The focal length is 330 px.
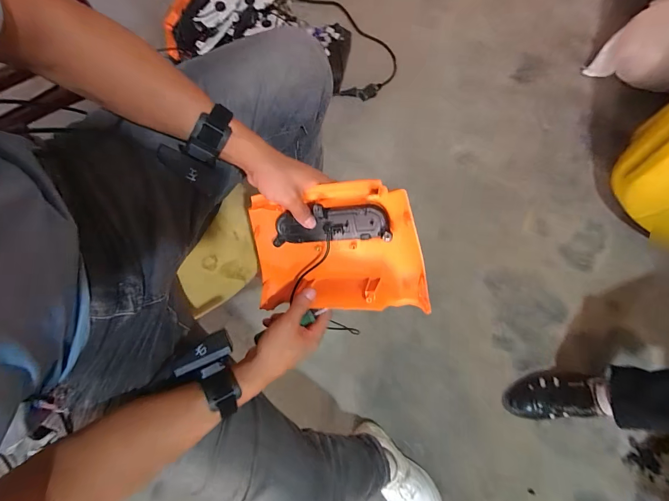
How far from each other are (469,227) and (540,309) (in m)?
0.288

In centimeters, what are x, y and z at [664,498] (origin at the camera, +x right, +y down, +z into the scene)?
(76.5, 57.5, 75.5)

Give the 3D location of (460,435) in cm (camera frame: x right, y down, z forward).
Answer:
(31.5, 46.3, 81.7)

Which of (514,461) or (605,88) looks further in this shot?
(605,88)

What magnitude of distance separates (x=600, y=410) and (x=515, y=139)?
2.458 ft

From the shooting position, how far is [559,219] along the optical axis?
0.935 meters

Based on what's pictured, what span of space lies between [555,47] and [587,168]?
428 millimetres

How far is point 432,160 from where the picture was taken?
981mm

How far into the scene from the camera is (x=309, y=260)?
1.615ft

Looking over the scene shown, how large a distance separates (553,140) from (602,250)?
1.171 ft

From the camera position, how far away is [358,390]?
0.834 metres

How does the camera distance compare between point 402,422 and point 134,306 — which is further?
point 402,422

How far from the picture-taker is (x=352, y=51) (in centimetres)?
100.9

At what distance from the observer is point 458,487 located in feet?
2.523

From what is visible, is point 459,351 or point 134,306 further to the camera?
point 459,351

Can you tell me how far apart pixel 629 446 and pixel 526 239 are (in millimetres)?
550

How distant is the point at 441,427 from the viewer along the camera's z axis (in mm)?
824

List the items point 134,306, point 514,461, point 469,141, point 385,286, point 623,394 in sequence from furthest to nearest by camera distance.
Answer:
point 469,141
point 514,461
point 623,394
point 385,286
point 134,306

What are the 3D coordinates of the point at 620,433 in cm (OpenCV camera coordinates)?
(69.8, 44.6, 79.5)

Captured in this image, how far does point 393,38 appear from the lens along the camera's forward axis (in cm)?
109.7

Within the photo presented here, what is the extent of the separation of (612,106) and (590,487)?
3.580 feet

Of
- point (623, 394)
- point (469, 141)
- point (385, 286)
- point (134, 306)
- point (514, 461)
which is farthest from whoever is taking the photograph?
point (469, 141)

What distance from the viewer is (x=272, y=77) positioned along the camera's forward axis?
1.301 ft
